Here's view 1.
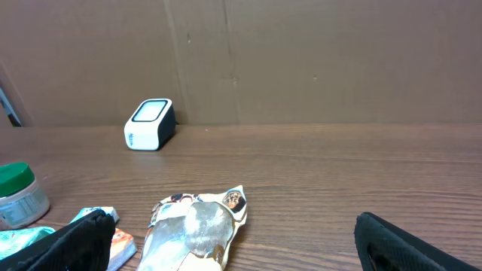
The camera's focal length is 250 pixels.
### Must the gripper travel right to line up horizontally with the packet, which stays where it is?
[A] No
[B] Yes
A

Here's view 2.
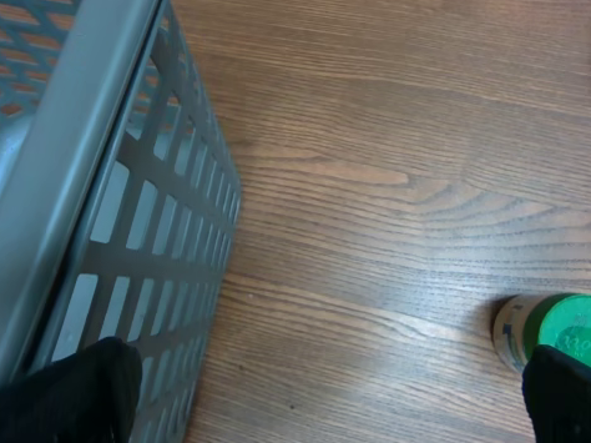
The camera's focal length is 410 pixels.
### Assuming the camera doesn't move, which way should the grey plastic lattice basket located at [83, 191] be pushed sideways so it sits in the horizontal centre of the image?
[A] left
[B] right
B

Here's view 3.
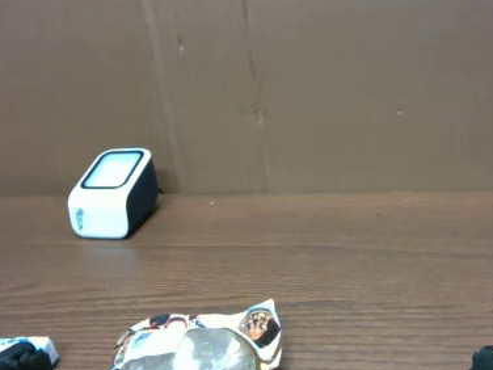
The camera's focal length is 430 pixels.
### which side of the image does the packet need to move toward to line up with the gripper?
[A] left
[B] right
B

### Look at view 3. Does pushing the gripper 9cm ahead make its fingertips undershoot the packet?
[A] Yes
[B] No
A

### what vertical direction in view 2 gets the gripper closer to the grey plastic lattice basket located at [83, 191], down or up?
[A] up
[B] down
A

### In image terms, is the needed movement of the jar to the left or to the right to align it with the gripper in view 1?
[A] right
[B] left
A

